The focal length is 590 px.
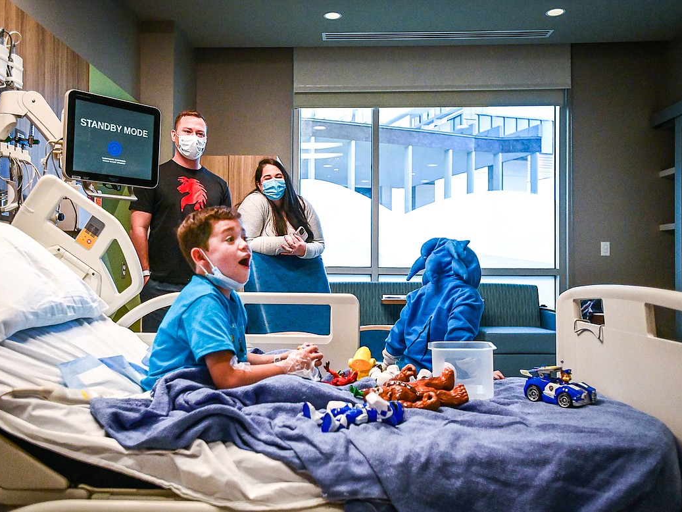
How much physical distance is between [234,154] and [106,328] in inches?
131

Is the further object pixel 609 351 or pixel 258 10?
pixel 258 10

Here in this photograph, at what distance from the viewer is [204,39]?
4.65 metres

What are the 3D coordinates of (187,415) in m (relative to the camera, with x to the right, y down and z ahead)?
(-0.31, 0.32, 1.17)

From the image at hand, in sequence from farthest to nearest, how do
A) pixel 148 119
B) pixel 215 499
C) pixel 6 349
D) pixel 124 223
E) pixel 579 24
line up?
1. pixel 579 24
2. pixel 124 223
3. pixel 148 119
4. pixel 6 349
5. pixel 215 499

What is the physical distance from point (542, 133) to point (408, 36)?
1.46 m

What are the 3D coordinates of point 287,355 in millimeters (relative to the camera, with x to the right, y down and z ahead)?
(-149, 274, 1612)

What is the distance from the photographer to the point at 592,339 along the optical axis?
5.44 feet

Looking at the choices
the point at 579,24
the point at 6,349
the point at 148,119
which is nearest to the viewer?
the point at 6,349

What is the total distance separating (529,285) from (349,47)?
7.95ft

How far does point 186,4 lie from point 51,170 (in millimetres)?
1757

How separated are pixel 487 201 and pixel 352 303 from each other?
339cm

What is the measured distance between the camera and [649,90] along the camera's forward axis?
490cm

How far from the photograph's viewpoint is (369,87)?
4.90 meters

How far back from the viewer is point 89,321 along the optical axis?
176cm

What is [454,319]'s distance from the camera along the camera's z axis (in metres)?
2.40

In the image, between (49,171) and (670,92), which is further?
(670,92)

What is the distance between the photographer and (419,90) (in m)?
4.91

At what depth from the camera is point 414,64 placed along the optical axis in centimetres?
489

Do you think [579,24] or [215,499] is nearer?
[215,499]

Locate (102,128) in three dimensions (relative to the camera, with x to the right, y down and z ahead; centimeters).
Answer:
(-77, -41, 187)

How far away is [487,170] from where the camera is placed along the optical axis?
5109 millimetres

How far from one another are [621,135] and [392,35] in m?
2.06
